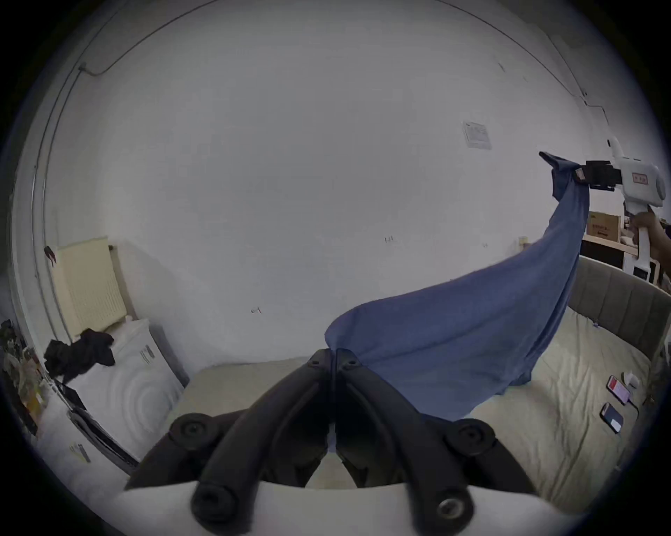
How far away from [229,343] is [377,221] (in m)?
0.904

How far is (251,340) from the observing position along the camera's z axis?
857 mm

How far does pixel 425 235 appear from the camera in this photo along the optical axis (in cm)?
84.6

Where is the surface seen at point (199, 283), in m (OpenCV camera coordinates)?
(-0.628, 0.069, 0.772)

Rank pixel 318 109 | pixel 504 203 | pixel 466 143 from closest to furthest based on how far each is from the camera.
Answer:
pixel 318 109
pixel 466 143
pixel 504 203

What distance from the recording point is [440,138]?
2.440ft

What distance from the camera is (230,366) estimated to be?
829 mm

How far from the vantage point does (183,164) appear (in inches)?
25.00

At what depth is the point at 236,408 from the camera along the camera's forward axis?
1.850ft

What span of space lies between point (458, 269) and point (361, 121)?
860 mm

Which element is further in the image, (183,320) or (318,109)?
(183,320)

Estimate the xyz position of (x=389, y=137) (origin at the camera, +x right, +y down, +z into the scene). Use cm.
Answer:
(23.6, -57.8, 72.5)

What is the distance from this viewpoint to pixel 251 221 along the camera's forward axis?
0.744 meters

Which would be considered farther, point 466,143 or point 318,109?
point 466,143

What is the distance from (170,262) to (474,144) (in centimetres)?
167.8

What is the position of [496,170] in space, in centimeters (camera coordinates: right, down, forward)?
(93.2, -57.2, 80.9)

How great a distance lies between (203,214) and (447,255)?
1142 mm

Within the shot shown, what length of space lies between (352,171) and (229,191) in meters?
0.511

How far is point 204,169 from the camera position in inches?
26.02

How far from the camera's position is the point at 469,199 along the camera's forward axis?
0.833m

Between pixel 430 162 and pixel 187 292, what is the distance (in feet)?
4.267

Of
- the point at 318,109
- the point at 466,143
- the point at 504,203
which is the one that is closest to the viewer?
the point at 318,109
